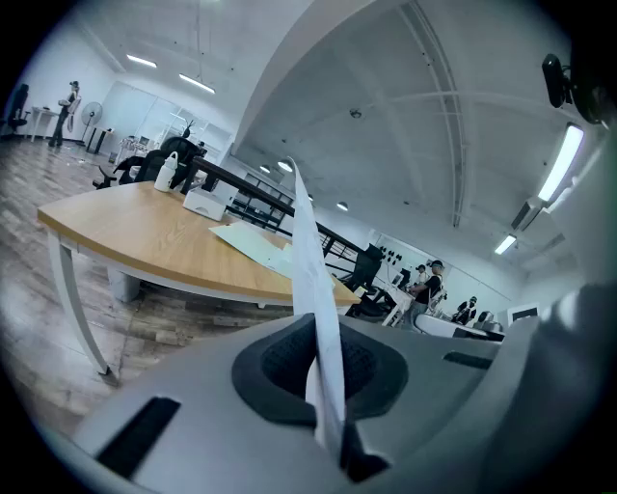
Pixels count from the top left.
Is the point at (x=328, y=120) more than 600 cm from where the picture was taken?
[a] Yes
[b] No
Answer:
b
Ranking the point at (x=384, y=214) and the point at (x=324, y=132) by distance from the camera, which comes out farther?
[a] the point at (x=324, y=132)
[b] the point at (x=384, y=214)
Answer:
b
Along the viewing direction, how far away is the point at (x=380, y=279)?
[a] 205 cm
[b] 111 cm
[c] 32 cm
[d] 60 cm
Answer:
a
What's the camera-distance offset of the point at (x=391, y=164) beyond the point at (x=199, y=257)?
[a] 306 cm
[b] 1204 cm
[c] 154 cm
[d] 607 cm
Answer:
a
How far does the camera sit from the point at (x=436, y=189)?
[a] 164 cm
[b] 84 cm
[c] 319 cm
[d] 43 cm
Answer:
c
